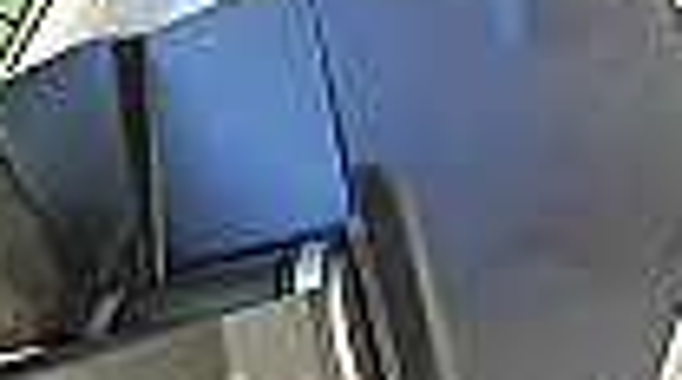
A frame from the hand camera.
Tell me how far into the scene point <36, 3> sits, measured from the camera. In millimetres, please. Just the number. 927
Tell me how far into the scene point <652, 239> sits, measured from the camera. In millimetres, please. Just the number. 361
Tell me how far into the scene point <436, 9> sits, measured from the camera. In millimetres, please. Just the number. 430
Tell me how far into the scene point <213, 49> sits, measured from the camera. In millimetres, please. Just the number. 538
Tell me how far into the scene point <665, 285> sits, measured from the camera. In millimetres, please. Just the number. 354
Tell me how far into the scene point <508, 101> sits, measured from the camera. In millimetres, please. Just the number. 404
